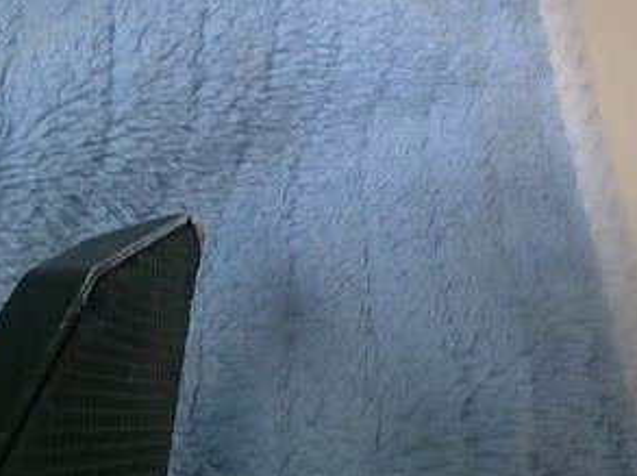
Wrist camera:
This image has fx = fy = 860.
Hey, which is nearer the camera, pixel 157,101 or pixel 477,27? Return JSON. -> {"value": "pixel 157,101"}
Looking at this photo, what's the depth of the cloth near 279,387? Answer in centimetres. Return JSON. -> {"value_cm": 11.6}
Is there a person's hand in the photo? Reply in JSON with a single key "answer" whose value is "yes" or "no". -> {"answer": "no"}
Can you measure the cloth near 279,387 to pixel 155,135? Answer in centimetres. Return JSON. -> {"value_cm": 4.0}
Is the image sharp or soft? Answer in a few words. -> Somewhat soft and blurry
What depth would a depth sensor at the camera report for pixel 381,7? Answer in centimetres. Return JSON. -> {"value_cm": 14.3}
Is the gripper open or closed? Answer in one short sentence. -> It can't be told for sure, because only one dark finger-like part is in view.
